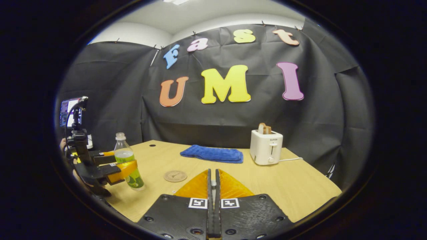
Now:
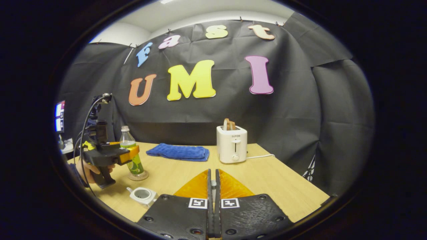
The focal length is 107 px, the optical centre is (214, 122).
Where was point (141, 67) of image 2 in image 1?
[171, 69]
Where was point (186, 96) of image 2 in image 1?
[222, 99]
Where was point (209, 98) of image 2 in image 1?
[244, 102]
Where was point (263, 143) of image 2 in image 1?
[292, 147]
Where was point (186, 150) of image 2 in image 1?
[221, 152]
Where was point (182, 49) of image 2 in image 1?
[213, 52]
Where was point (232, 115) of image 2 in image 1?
[266, 120]
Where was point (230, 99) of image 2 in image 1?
[264, 104]
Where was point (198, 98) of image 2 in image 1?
[233, 102]
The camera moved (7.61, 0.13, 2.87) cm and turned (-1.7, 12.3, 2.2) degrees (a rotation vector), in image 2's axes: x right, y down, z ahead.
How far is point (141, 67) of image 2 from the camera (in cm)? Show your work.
Match in image 1: (171, 69)
Lens distortion: too large to triangulate
Depth ≈ 72.1 cm
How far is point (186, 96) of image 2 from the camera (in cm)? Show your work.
Match in image 1: (222, 99)
Lens distortion: too large to triangulate
Depth ≈ 66.4 cm
